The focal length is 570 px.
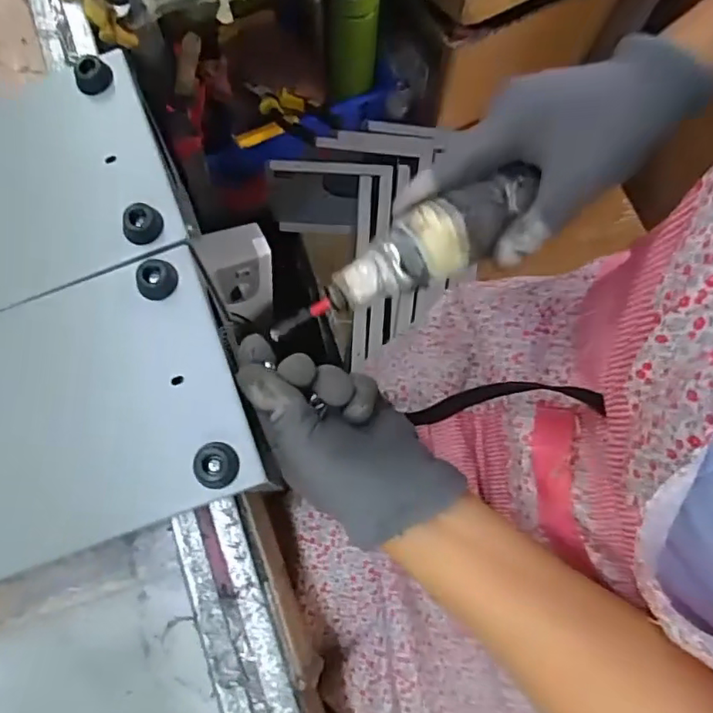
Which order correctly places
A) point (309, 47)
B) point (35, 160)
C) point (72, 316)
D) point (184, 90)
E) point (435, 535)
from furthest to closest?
point (309, 47) → point (184, 90) → point (35, 160) → point (72, 316) → point (435, 535)

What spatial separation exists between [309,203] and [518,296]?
0.51 meters

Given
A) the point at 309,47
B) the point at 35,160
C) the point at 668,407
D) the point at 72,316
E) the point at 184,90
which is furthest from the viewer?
the point at 309,47

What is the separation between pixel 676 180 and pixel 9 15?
478mm

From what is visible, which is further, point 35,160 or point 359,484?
point 35,160

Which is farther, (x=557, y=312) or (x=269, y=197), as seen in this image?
(x=269, y=197)

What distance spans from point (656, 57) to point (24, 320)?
1.200 feet

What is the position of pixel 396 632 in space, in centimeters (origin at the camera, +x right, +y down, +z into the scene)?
(2.3, 18.0, 36.8)

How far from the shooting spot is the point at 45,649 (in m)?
0.29

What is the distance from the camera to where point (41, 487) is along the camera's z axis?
0.30m

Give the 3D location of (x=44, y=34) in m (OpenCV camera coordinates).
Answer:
(-0.229, -0.234, 0.396)

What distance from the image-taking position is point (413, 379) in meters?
0.41

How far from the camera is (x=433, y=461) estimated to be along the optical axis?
1.018ft

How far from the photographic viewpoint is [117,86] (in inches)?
14.48

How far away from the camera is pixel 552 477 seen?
342 mm

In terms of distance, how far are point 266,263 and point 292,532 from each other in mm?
359

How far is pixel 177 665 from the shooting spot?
29.5 centimetres

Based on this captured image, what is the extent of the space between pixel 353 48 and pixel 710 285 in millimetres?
657

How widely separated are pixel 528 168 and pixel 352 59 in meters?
0.53

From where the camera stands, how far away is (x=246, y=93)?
78.5 cm

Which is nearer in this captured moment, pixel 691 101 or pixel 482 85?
pixel 691 101

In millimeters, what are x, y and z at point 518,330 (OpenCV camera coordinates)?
(103, -16, 396)

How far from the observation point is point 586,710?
0.905ft
